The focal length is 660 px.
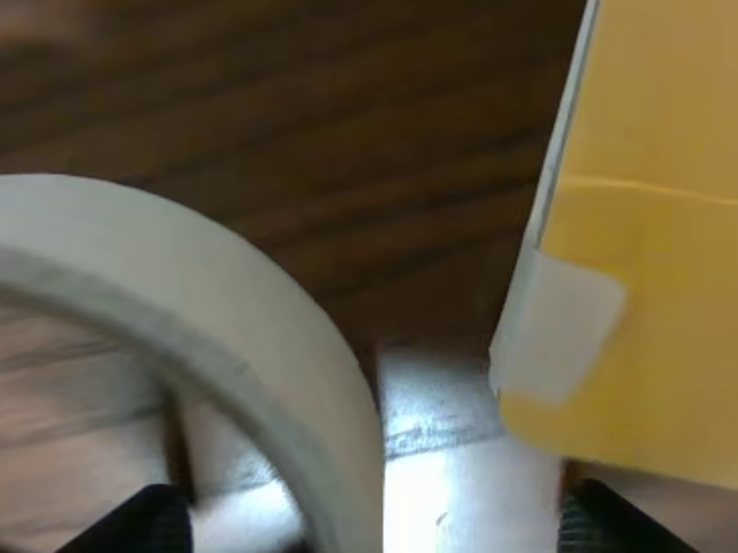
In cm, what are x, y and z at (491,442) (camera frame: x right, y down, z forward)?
(1.8, 2.4, 9.5)

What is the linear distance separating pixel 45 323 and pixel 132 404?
0.055 ft

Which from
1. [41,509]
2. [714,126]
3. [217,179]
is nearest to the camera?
[714,126]

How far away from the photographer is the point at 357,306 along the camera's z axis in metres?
0.088

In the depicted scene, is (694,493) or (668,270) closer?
(668,270)

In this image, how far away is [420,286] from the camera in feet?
0.285

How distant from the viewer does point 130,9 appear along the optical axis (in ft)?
0.250

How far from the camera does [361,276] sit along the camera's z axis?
8.7 centimetres

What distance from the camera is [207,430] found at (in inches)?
3.80

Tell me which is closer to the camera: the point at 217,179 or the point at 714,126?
the point at 714,126

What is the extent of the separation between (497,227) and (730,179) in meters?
0.028

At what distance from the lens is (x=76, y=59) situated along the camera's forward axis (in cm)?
7.8

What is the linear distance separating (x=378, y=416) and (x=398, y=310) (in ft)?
0.054

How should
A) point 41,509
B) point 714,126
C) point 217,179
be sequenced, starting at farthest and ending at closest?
point 41,509 > point 217,179 > point 714,126

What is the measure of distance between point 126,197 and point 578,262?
0.174ft

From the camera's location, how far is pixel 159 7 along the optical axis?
0.076 m

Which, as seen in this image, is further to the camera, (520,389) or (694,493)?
(694,493)

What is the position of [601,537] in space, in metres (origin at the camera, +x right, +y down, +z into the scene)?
(0.028, 0.031, 0.078)

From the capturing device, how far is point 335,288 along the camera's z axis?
0.088m

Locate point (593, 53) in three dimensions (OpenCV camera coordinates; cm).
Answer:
(2.1, -2.0, 6.0)

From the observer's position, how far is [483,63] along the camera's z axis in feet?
0.252

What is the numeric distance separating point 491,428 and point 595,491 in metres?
0.016
